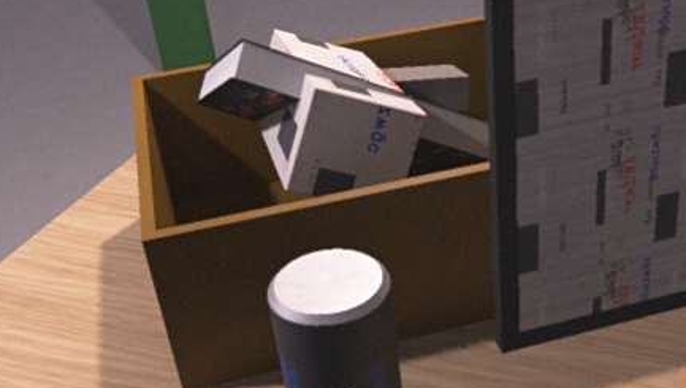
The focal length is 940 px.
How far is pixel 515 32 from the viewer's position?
357 millimetres

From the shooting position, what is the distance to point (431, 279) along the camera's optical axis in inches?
24.39

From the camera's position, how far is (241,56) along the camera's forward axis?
611 millimetres

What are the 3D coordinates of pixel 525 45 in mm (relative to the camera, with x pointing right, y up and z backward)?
(71, 58, -361)

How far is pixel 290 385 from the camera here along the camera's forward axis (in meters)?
0.51

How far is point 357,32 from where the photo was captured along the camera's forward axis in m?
2.91

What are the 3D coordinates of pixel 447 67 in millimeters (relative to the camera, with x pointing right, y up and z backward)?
(89, 107, -792)

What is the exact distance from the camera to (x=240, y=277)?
0.59 metres

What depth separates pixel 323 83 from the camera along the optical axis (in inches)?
24.05

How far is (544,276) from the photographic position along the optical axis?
0.42 meters

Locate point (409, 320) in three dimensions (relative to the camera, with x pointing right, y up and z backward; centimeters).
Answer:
(4.5, -8.6, -63.2)

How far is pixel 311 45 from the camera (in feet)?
2.46
